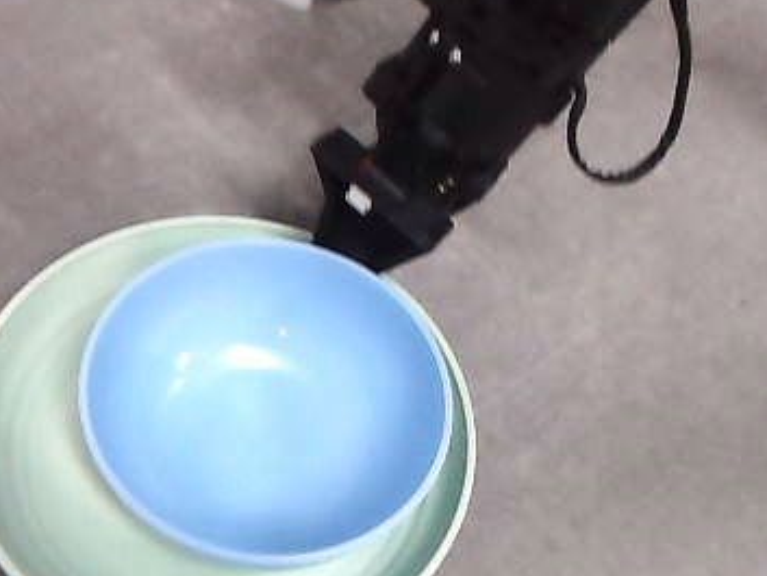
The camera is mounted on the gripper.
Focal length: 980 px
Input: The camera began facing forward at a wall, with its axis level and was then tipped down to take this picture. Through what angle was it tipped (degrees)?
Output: 53 degrees
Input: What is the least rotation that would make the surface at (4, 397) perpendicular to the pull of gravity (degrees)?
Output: 27 degrees
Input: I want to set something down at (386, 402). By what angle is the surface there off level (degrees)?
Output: 50 degrees
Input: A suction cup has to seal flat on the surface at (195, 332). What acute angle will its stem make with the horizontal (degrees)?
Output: 37 degrees
